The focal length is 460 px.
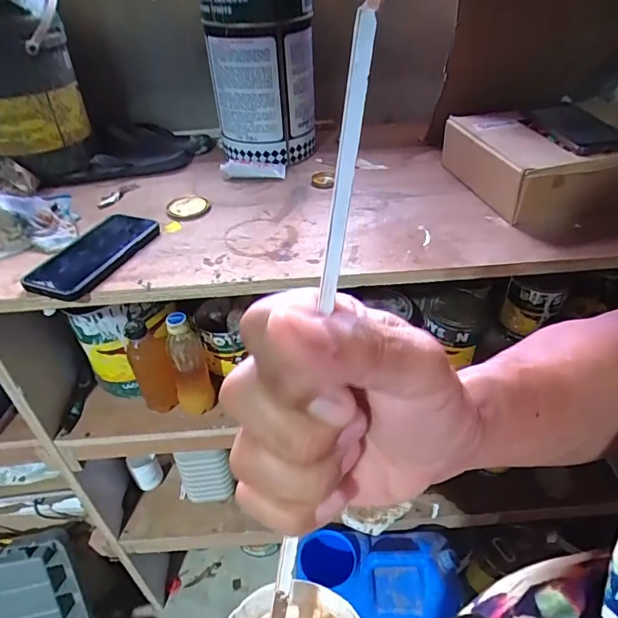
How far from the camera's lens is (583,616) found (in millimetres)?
250

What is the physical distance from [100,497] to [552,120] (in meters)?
1.08

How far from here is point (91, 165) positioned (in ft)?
2.51

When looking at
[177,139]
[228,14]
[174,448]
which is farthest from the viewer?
[177,139]

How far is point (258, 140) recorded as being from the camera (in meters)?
0.74

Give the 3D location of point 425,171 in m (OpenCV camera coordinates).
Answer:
(0.186, -0.219, 0.734)

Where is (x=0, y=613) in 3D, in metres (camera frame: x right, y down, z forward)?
(-0.626, 0.617, 0.935)

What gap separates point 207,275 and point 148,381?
30.3 centimetres

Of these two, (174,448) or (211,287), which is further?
(174,448)

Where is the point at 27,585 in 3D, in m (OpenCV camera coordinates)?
(-0.566, 0.555, 0.927)

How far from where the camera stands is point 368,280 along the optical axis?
54.0cm

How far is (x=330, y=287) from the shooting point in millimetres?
158

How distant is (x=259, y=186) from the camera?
71.5 centimetres

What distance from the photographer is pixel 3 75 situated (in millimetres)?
643

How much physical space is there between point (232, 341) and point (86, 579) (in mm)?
897

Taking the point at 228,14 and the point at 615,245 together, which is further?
the point at 228,14

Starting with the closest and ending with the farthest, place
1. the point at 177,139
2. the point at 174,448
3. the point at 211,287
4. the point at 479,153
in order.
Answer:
the point at 211,287, the point at 479,153, the point at 174,448, the point at 177,139

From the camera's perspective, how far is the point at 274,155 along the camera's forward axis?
2.467ft

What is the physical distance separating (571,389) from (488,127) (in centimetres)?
52.4

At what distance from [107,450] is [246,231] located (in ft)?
1.47

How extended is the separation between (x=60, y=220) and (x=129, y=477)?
2.066 ft

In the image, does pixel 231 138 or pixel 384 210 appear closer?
pixel 384 210

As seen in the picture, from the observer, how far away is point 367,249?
1.861ft
